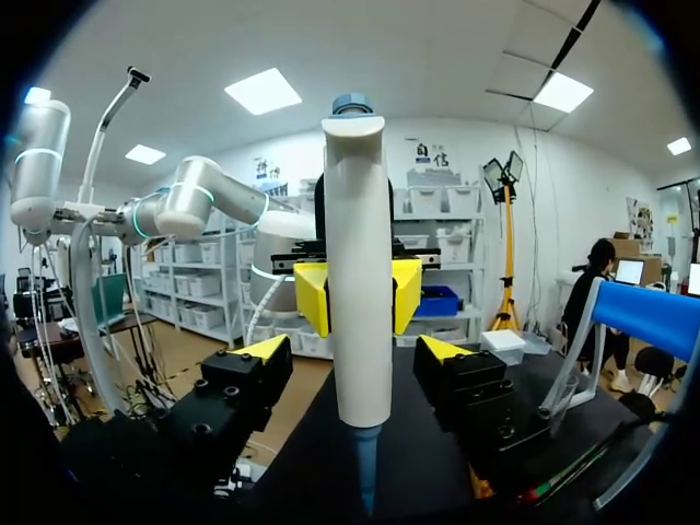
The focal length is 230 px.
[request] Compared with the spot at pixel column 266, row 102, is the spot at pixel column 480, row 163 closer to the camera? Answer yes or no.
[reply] no
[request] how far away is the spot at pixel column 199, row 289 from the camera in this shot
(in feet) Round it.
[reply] 8
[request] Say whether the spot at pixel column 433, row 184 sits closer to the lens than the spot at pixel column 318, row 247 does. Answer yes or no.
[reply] no
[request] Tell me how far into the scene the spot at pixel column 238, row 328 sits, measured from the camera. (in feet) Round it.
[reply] 8
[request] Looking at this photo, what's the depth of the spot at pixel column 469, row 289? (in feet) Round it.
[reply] 7
